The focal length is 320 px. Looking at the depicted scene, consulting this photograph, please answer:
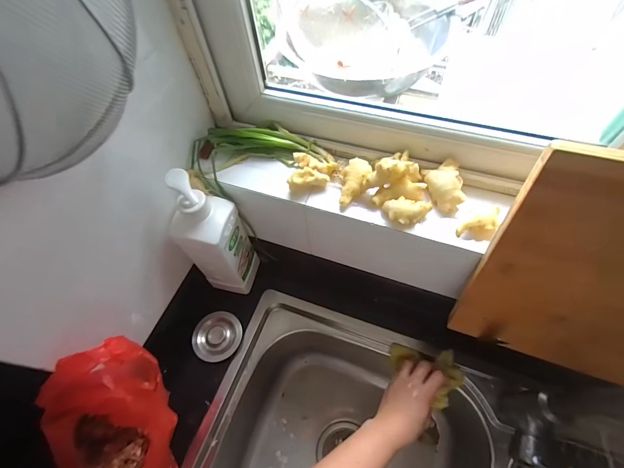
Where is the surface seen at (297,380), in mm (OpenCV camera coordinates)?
(-32, 313, 690)

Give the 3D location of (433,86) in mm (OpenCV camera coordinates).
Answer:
(234, -283, 620)

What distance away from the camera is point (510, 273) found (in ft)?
1.20

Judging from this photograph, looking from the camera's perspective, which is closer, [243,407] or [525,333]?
[525,333]

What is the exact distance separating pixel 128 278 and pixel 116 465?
0.819ft

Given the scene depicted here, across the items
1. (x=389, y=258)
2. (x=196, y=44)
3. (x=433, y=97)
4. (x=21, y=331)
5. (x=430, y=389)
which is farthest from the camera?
(x=389, y=258)

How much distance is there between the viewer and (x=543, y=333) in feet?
1.33

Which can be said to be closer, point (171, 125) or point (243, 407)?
point (171, 125)

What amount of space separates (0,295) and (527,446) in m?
0.60

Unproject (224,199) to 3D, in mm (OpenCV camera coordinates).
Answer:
(-127, -50, 466)

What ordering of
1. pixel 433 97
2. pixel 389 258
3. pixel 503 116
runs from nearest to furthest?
pixel 503 116
pixel 433 97
pixel 389 258

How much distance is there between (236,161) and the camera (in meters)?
0.48

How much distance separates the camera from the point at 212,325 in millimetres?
572

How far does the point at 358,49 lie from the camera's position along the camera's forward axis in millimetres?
690

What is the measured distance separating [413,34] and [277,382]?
0.76 m

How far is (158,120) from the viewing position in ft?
1.38

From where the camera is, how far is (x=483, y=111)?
1.837 feet

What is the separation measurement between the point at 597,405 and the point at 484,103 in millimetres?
494

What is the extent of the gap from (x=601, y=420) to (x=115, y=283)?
0.70 meters

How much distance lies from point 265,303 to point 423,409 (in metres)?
0.30

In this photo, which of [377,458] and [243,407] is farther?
[243,407]

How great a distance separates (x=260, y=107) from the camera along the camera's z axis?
472mm

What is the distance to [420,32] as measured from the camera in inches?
25.25
